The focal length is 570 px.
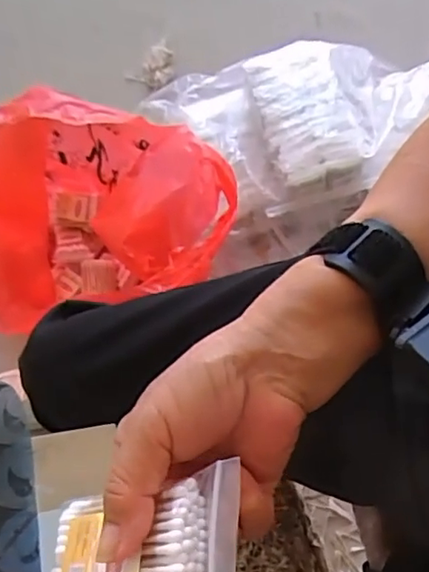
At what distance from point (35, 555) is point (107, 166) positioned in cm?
66.8

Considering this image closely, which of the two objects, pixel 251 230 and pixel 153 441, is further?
pixel 251 230

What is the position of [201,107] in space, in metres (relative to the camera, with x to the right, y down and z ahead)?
(-0.015, -0.258, 0.904)

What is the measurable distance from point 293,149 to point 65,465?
1.738ft

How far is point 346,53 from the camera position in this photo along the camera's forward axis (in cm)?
84.2

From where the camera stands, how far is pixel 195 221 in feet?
2.666

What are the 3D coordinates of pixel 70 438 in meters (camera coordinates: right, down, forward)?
(-0.110, 0.117, 0.437)

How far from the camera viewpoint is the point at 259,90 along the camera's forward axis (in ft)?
2.738

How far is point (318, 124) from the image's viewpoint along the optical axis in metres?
0.799

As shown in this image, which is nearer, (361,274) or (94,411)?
(361,274)

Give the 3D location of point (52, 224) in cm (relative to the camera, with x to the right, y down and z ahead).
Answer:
(-25.3, -9.3, 96.5)

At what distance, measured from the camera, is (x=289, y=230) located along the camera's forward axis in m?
0.913

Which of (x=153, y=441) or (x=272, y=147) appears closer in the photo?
(x=153, y=441)

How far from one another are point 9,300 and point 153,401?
713 mm

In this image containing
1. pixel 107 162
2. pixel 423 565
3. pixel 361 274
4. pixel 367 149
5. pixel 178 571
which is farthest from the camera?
pixel 107 162

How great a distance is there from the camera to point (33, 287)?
940 millimetres

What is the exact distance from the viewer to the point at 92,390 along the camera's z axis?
42.4 centimetres

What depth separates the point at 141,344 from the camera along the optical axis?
1.378 feet

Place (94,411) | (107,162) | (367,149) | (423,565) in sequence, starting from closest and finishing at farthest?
(423,565) → (94,411) → (367,149) → (107,162)

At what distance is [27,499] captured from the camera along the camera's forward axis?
1.384ft

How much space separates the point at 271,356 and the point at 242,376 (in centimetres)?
1.6

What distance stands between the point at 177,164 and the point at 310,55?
24.1cm

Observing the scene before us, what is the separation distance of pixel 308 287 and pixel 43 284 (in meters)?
0.771
